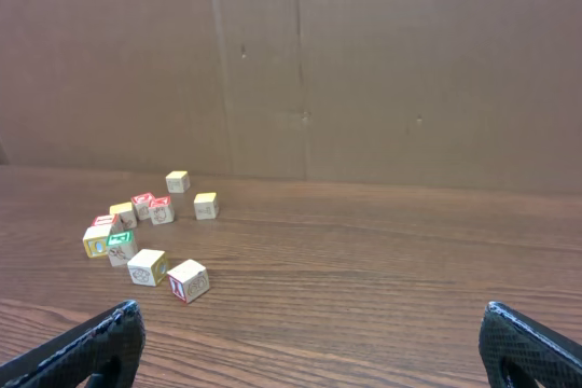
Would rotating the camera to the left push the pale block at x=122, y=246 further from the centre of view? Return JSON.
Answer:
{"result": "no"}
Which border of the image, right or left, is farther from the pale wooden letter cube at x=189, y=280? Return JSON.
Answer:
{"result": "right"}
